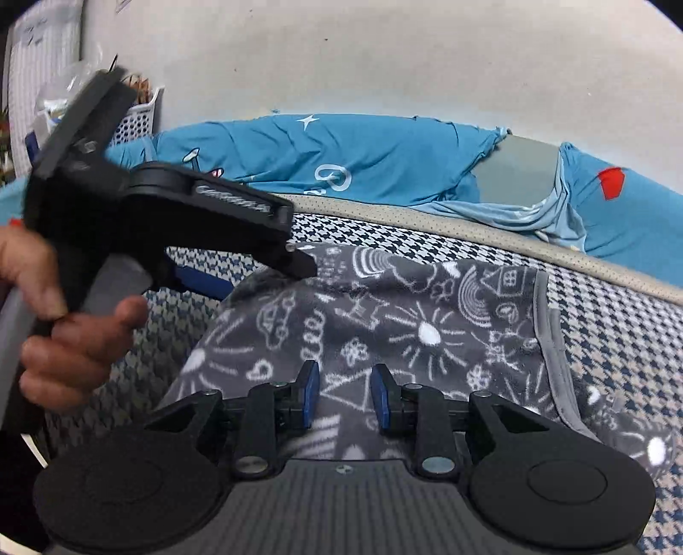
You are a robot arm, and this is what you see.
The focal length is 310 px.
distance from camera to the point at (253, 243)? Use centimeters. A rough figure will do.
16
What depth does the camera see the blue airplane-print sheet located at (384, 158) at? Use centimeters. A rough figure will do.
49
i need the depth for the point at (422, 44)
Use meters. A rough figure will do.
0.44
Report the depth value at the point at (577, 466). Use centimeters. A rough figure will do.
4
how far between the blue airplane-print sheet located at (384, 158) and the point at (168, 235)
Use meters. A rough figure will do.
0.43
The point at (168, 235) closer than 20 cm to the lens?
yep
